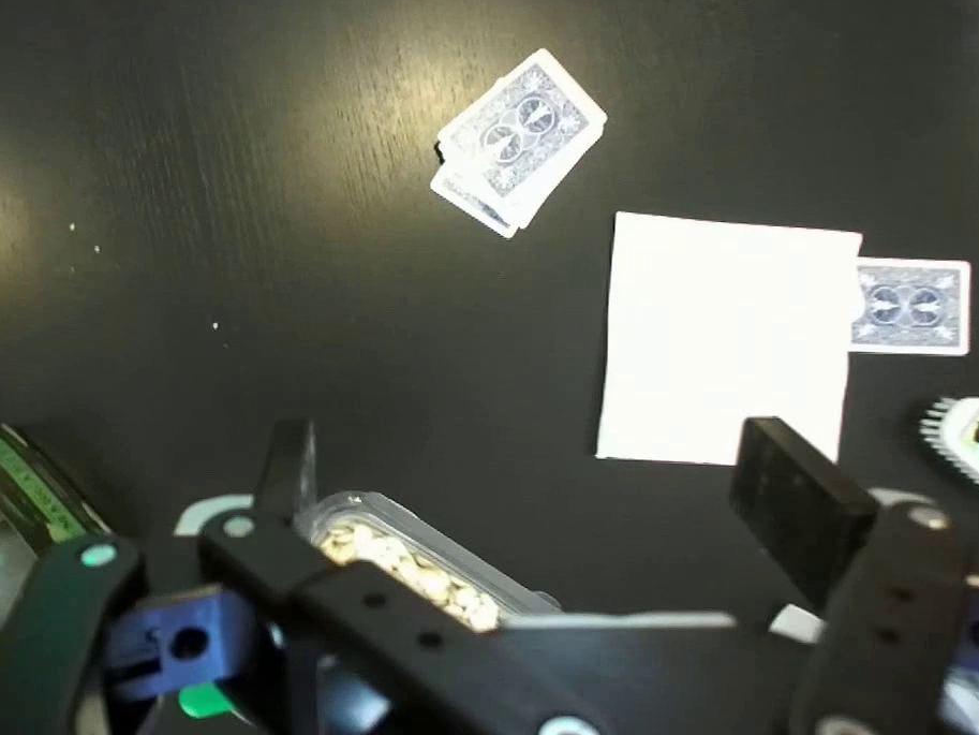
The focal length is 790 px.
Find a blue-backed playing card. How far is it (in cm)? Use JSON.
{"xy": [913, 306], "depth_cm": 52.6}
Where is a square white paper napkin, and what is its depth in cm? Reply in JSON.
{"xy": [726, 339], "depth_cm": 51.7}
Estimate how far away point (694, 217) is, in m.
0.519
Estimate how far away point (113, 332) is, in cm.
49.8
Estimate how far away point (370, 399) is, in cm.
50.5
